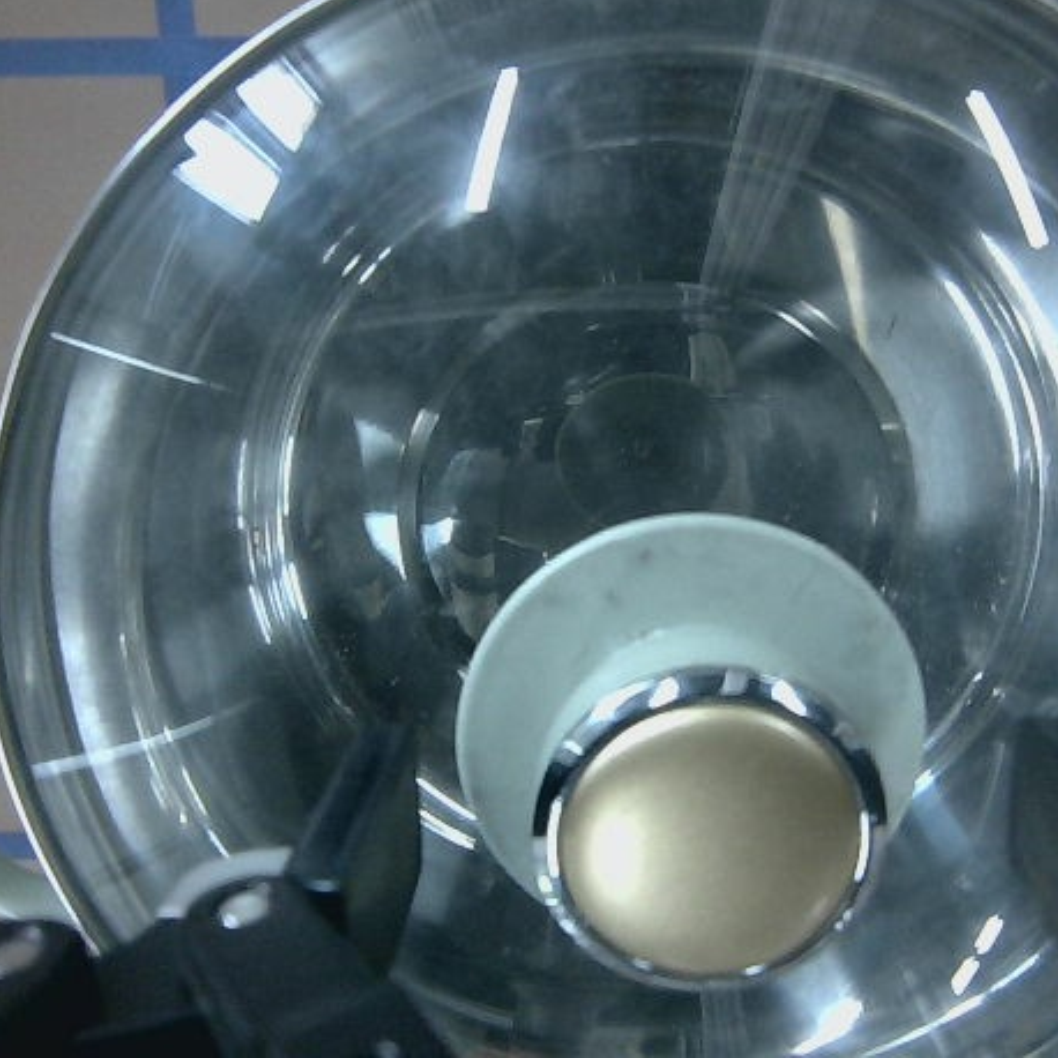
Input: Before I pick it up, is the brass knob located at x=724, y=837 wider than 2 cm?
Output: yep
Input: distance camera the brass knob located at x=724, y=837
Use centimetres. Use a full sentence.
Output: Looking through the camera, the brass knob located at x=724, y=837 is about 13.6 cm away.
